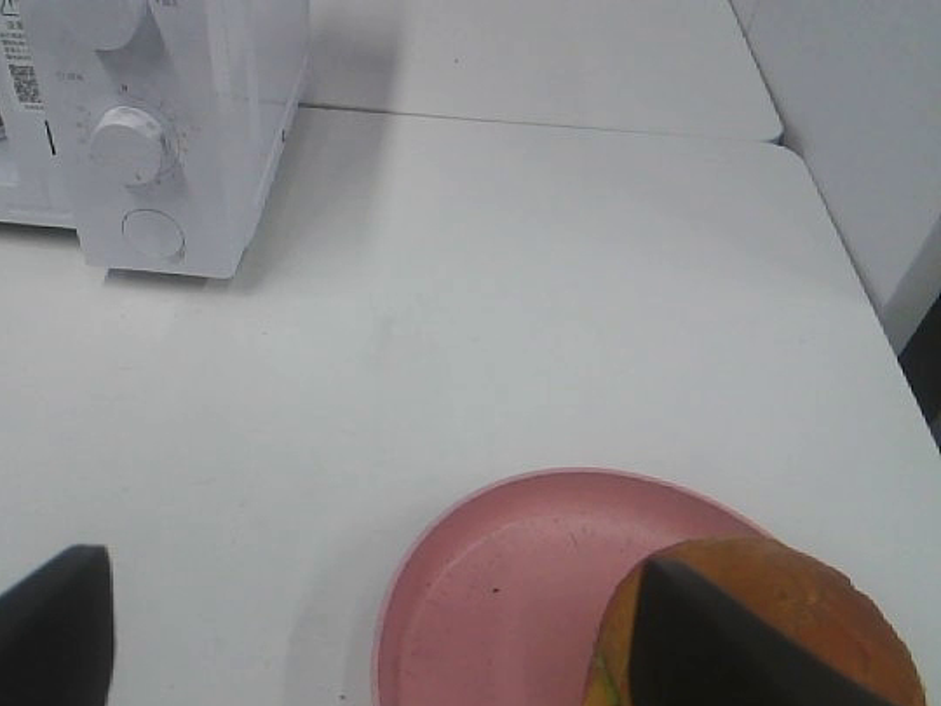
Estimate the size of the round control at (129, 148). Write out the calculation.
Actual size ≈ 3.9 cm
Endpoints: (110, 176), (152, 117)
Size in pixels = √((152 - 110)² + (176 - 117)²) = 72 px
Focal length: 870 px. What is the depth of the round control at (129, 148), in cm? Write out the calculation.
Depth = focal length · actual size / size in pixels = 870 · 3.9 / 72 = 47.1 cm
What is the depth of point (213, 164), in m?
0.474
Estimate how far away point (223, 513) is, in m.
0.430
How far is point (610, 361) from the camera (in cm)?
51.2
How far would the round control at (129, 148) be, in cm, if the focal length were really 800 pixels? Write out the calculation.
Depth = focal length · actual size / size in pixels = 800 · 3.9 / 72 = 43.3 cm
